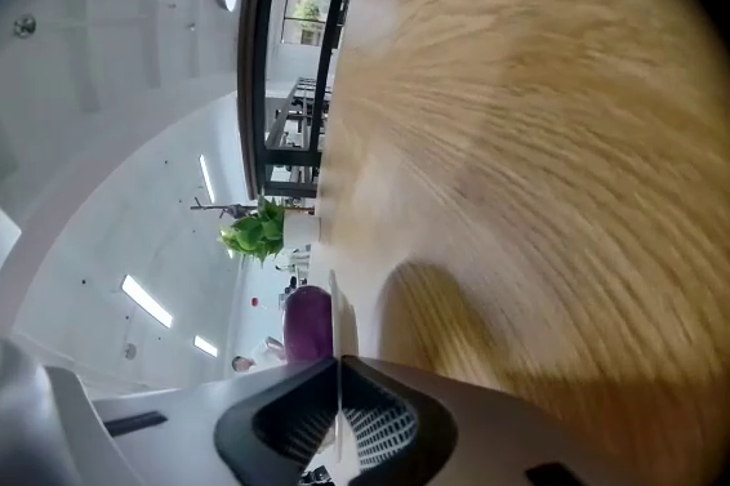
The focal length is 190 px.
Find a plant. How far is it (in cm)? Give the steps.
Pixel: (256, 235)
Opposite edges: (235, 252), (284, 214)
Span in pixels = √((284 - 235)² + (252 - 214)²) = 62 px
True span ≈ 15.5 cm
Distance = focal length × true span / span in pixels = 190 × 15.5 / 62 = 47.5 cm
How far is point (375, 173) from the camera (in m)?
0.17
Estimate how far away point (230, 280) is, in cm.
624.9
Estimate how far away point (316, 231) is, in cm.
48.9
